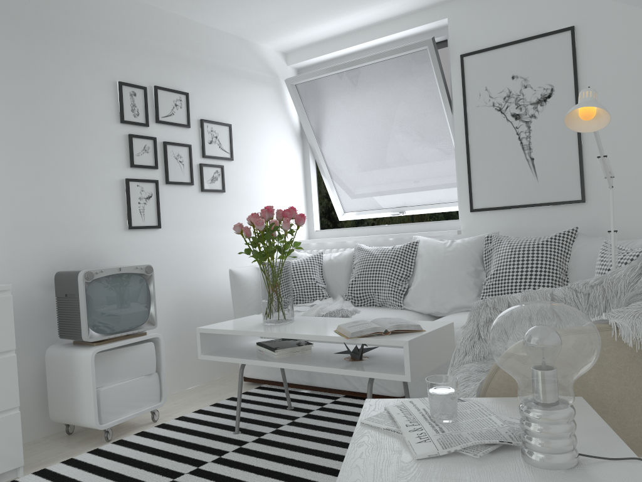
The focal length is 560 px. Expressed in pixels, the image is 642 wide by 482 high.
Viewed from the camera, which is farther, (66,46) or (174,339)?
(174,339)

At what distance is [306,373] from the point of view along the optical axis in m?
3.32

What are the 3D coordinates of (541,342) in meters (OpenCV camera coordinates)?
(0.35, 0.16, 0.89)

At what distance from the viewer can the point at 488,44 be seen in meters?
3.68

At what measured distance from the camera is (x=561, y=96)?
3.42m

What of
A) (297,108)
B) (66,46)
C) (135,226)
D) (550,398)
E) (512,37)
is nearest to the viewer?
(550,398)

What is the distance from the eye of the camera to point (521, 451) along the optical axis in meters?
0.98

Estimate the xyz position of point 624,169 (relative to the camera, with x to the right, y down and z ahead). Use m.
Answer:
(1.78, -0.42, 3.25)

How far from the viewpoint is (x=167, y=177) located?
3576mm

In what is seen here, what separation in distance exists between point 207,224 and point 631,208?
8.74 feet

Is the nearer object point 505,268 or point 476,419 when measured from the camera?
point 476,419

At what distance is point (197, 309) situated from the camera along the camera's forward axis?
374cm

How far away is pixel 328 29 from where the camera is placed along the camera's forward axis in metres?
4.17

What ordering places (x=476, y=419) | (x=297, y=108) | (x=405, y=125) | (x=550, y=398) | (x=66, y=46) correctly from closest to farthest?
(x=550, y=398) < (x=476, y=419) < (x=66, y=46) < (x=405, y=125) < (x=297, y=108)

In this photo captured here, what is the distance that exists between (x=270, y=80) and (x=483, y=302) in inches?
121

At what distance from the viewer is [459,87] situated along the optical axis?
3808 mm

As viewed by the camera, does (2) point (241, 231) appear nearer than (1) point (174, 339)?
Yes

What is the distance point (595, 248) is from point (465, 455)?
229 centimetres

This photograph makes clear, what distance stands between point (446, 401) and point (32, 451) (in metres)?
2.34

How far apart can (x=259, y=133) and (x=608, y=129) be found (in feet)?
7.96

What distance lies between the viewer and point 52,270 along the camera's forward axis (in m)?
2.95

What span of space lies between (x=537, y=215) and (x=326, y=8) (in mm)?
1973

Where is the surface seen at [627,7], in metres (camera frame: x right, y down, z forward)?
(1.77, -1.35, 3.20)
